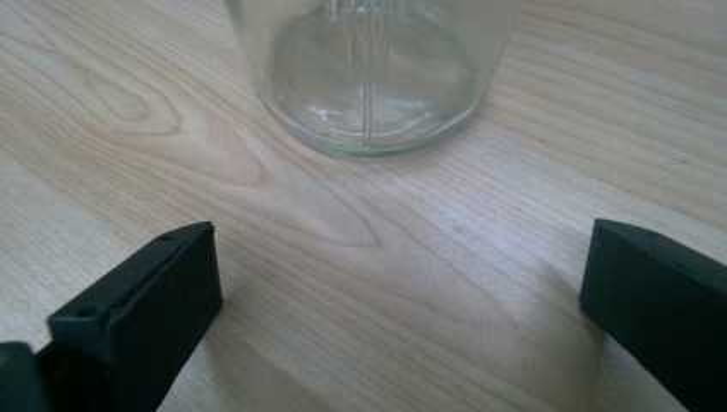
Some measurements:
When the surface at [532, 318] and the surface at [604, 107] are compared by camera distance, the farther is the surface at [604, 107].
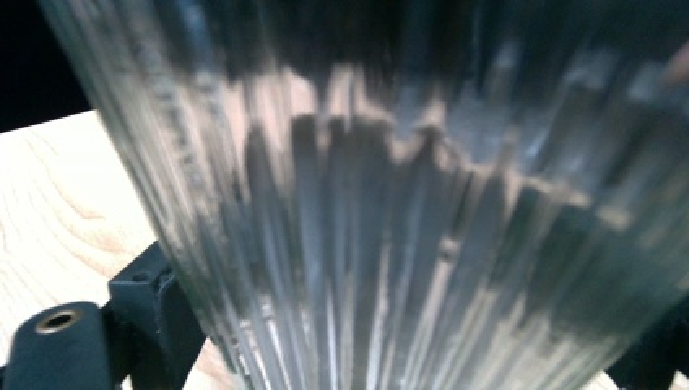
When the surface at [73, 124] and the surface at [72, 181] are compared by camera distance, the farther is the surface at [73, 124].
